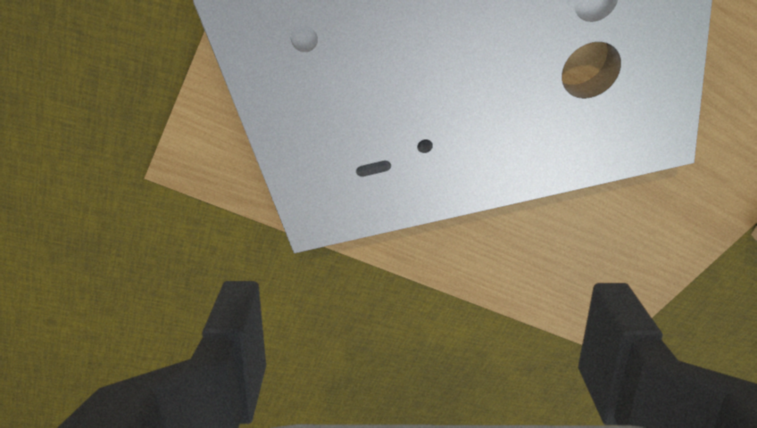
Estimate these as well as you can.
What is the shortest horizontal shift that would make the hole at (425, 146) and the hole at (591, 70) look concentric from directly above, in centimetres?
8.0
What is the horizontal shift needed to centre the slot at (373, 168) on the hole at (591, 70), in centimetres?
10.6
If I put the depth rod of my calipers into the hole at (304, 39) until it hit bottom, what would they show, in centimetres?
0.3
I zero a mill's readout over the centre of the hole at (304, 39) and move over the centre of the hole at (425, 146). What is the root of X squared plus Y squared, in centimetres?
7.4
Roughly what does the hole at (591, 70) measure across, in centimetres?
2.7
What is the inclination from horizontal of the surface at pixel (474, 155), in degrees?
0
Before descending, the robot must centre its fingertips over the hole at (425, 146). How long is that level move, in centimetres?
5.4
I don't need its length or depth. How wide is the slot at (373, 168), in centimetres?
0.6
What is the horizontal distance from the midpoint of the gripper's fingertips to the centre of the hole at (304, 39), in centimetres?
2.7
